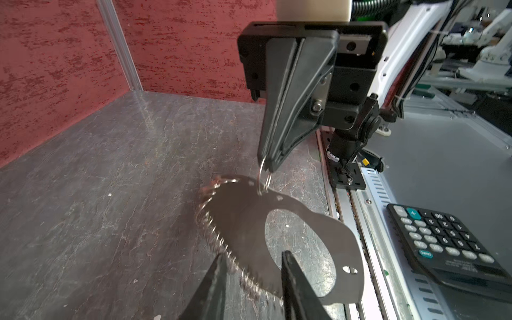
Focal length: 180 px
Q1. What's the distance to the black calculator located at (445, 252) from the camera position in inches? Tell me briefly.
A1. 10.3 inches from the camera.

Q2. What lateral correction lines the TCP up with the black calculator located at (445, 252) in inches? Tell me briefly.
A2. 11.0 inches to the right or so.

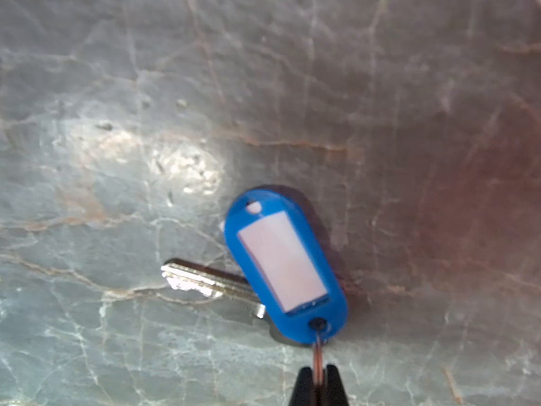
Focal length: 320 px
Q3. What's the distance to the key tag located at (272, 242) from the camera position in inches? Tell me briefly.
A3. 3.3 inches from the camera.

Q4. What lateral correction lines the TCP up with the key tag located at (272, 242) in inches? Tell me briefly.
A4. 0.4 inches to the left or so.

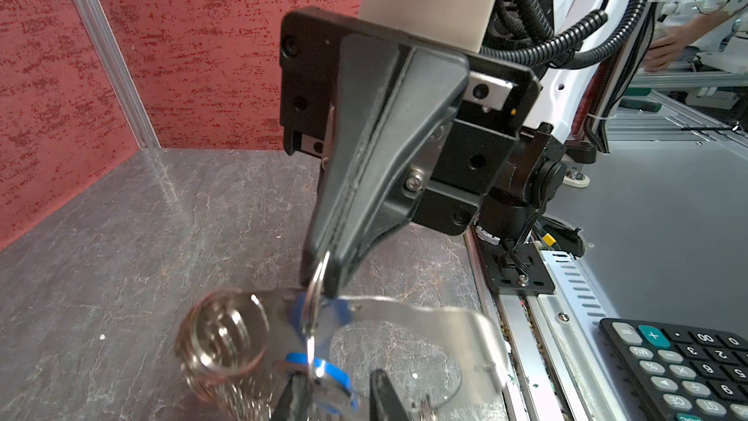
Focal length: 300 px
Q5. What's the distance to the silver key located at (694, 388) from the camera position in inches? Tell me briefly.
A5. 9.5 inches from the camera.

Q6. What lateral correction lines the TCP up with the silver key located at (694, 388) in inches? Tell me briefly.
A6. 11.2 inches to the right or so.

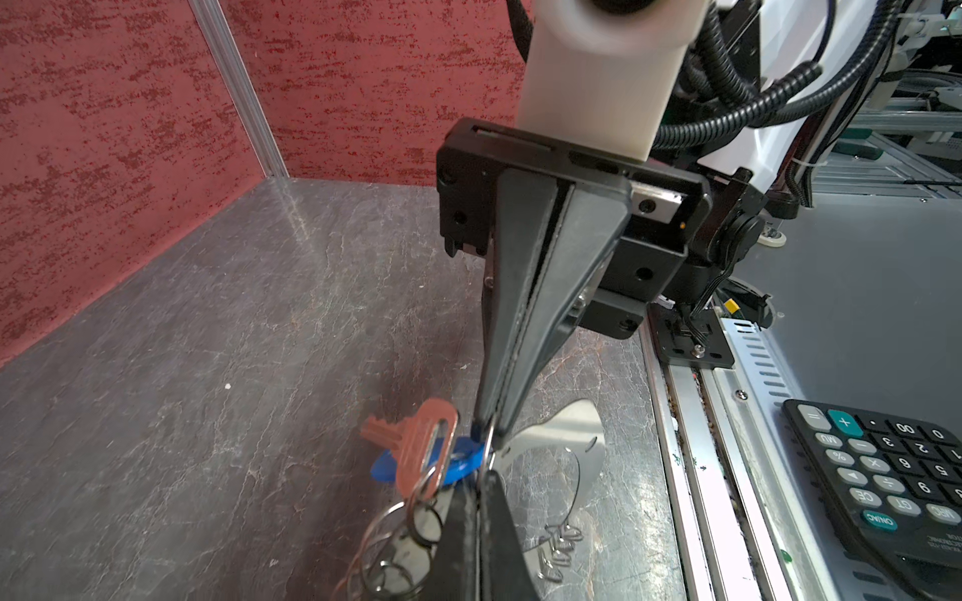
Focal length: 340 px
Q7. What's the distance to the black calculator located at (870, 502) from the camera position in inches? Tell me briefly.
A7. 9.0 inches from the camera.

Q8. What lateral correction lines the TCP up with the black calculator located at (870, 502) in inches? Tell me briefly.
A8. 10.5 inches to the right or so.

